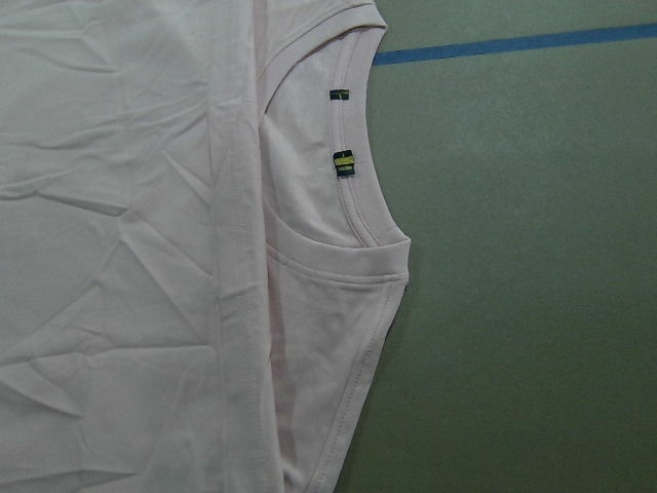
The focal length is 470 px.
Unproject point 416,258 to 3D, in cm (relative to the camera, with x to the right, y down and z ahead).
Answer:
(4.9, 0.8, 26.8)

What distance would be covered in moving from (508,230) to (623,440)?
115mm

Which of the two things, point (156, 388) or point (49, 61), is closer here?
point (156, 388)

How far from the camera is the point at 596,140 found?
10.70 inches

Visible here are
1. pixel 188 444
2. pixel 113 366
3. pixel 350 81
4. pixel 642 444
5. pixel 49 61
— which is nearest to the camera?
pixel 642 444

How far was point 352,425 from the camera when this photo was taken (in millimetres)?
246

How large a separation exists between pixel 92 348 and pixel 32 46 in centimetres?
25.0

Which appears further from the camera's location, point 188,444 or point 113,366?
point 113,366

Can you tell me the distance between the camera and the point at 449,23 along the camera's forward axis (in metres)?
0.313

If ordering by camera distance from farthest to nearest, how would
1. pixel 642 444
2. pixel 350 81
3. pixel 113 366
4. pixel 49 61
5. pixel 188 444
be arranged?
pixel 49 61 → pixel 350 81 → pixel 113 366 → pixel 188 444 → pixel 642 444

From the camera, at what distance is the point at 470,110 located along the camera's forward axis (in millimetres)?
291

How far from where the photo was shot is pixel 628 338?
0.779ft

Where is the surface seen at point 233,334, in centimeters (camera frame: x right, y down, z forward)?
(-5.5, 5.1, 26.9)

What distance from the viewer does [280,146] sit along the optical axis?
0.305 m

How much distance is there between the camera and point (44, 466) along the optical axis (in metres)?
0.265

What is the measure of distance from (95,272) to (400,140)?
0.681 feet

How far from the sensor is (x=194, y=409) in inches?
10.28

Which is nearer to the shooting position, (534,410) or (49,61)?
(534,410)

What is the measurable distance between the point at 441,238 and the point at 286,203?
95mm

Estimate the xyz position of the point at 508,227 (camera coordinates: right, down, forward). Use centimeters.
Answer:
(10.0, -1.0, 26.5)

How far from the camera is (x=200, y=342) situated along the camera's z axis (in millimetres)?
273

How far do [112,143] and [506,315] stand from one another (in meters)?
0.277

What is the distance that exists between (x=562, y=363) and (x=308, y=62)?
240mm
